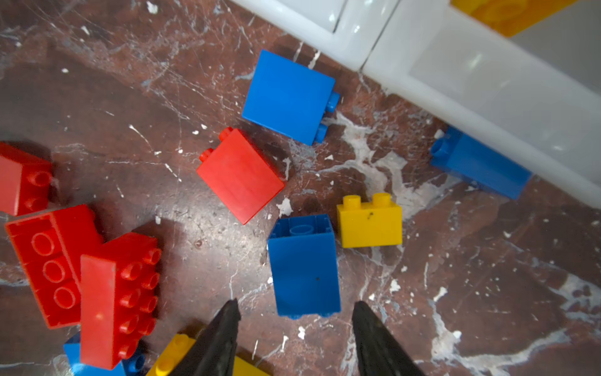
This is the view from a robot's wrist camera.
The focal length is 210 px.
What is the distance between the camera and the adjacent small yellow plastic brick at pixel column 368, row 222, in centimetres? 11.1
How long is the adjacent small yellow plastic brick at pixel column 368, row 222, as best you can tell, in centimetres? 3.2
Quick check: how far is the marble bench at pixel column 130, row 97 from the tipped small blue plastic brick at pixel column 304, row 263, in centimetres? 13.4
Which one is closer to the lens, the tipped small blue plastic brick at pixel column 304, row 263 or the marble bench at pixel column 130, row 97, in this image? tipped small blue plastic brick
